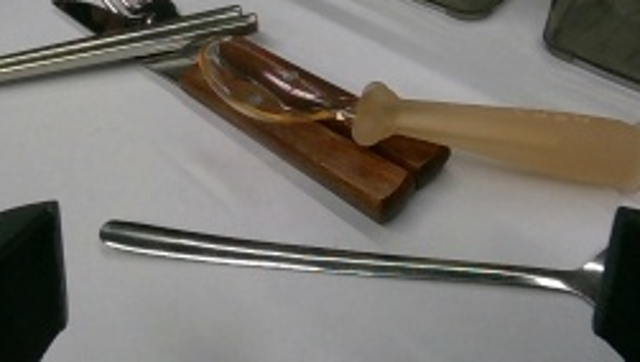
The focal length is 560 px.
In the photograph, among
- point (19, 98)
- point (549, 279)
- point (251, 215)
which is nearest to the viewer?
point (549, 279)

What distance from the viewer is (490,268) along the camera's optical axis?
148 mm

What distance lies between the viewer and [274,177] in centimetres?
17.5

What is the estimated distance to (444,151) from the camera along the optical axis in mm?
168

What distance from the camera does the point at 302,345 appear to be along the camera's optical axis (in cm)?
13.9

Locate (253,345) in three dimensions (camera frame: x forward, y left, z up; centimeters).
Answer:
(14.0, 1.7, -4.2)

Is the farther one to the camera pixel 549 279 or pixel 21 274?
pixel 549 279

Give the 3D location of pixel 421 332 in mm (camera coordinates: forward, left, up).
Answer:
(139, -25, -37)

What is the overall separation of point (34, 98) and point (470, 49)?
17.0 cm

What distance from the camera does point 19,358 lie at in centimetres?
7.0

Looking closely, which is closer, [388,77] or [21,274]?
[21,274]

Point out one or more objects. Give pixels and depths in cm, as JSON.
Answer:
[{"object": "wooden-handled utensil", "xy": [320, 133], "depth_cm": 17.3}, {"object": "metal spoon", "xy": [332, 258], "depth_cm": 15.4}, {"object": "translucent-handled spoon", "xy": [511, 133], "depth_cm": 15.6}]

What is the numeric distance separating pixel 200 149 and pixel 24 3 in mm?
153

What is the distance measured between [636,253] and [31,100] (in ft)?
0.691

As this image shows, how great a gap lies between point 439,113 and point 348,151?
28 millimetres

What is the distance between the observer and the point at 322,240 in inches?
6.24

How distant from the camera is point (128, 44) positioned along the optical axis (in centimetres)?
21.4

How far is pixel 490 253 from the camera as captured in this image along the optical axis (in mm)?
153
